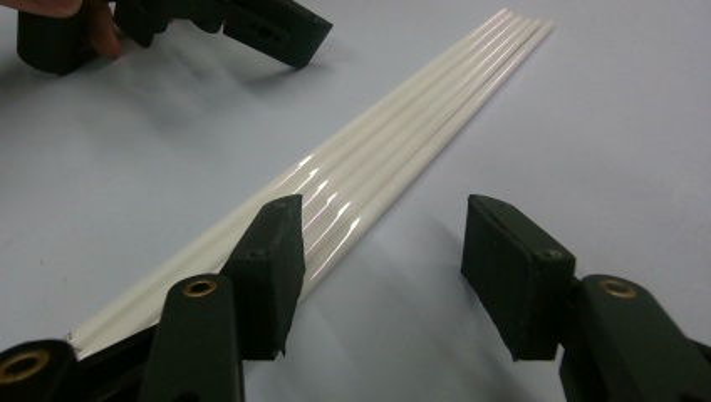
the white sticks located at 386,158 range from camera ... 13.2 cm
nearer item, the spot at pixel 621,61 vs the spot at pixel 599,186 ... the spot at pixel 599,186
depth at the spot at pixel 460,41 ... 16.4 cm
the spot at pixel 404,216 vs the spot at pixel 376,101 farther ... the spot at pixel 376,101
the spot at pixel 89,126 depth from viewpoint ... 16.4 cm
